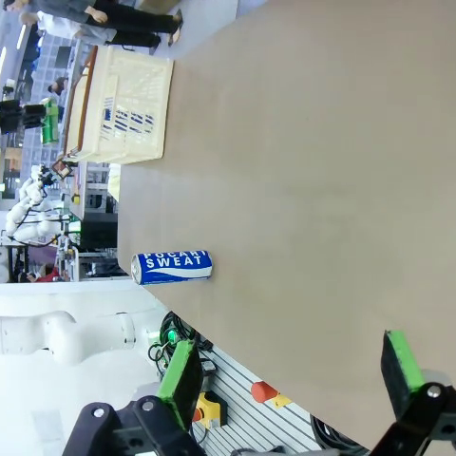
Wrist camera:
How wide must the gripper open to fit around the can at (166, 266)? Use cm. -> 4.5
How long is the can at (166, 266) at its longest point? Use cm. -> 12.7
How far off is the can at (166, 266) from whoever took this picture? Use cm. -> 50.2
